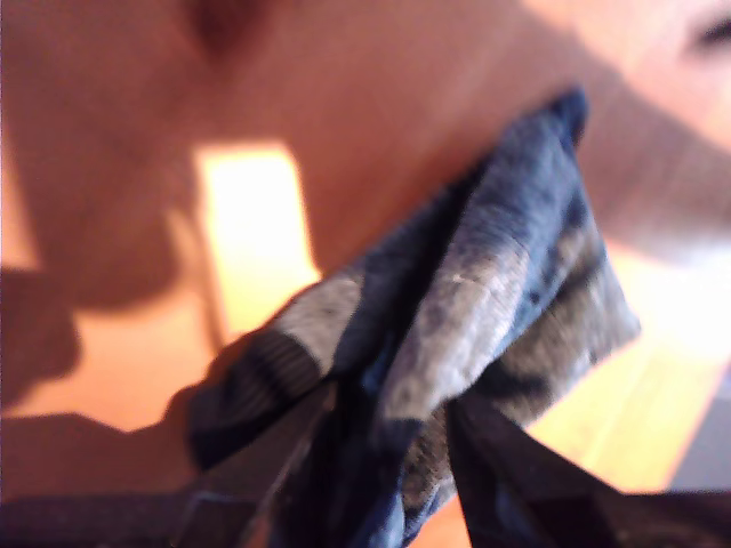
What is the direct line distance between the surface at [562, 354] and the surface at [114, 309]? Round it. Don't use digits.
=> five inches
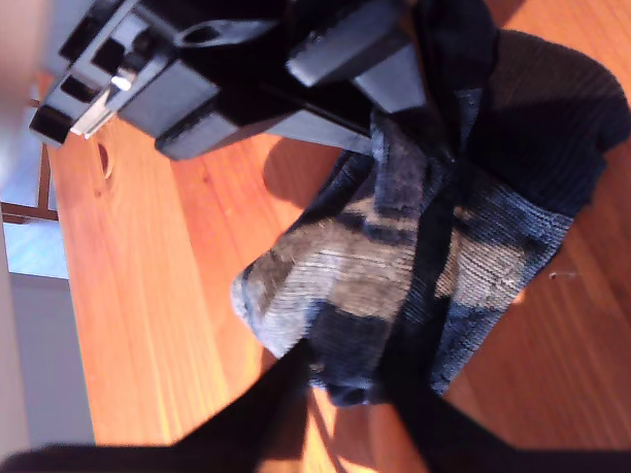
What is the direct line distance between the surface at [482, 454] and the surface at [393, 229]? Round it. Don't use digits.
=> three inches
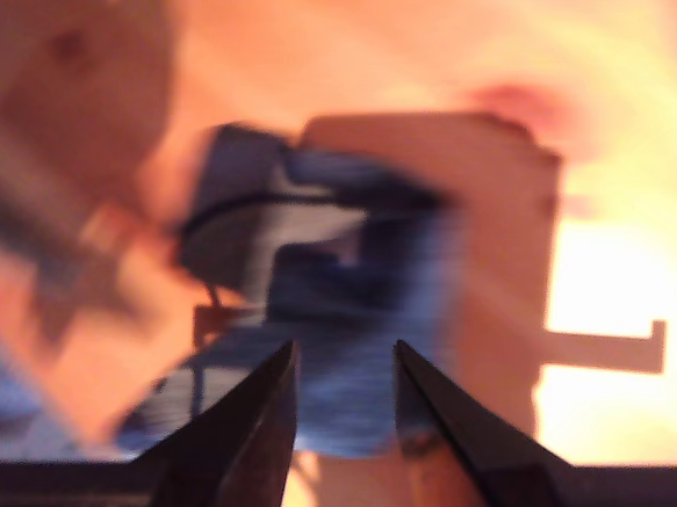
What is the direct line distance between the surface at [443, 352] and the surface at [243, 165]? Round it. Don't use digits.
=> five inches
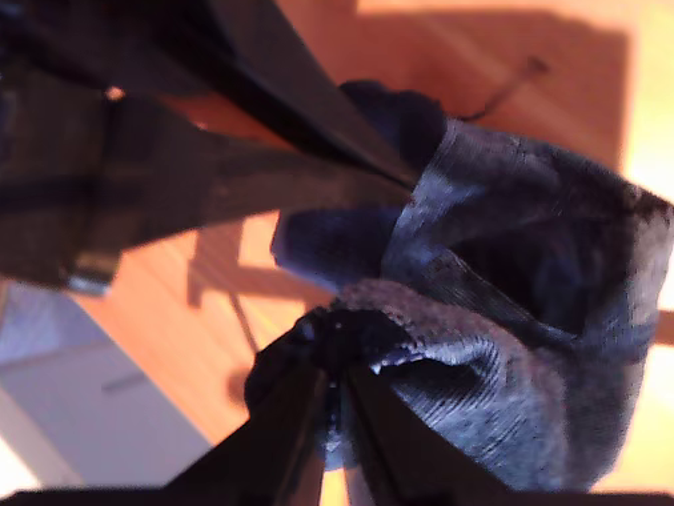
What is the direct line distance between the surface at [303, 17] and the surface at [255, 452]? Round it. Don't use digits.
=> seven inches
